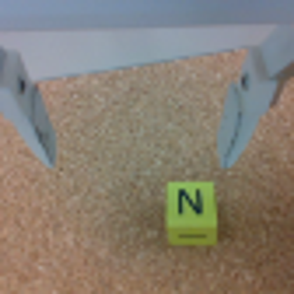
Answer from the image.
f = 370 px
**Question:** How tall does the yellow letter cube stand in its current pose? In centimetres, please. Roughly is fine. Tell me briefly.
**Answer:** In this pose, the height of the yellow letter cube is 3 cm.

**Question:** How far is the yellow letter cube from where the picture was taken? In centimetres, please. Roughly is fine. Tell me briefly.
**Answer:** The camera is separated from the yellow letter cube by 25 cm.

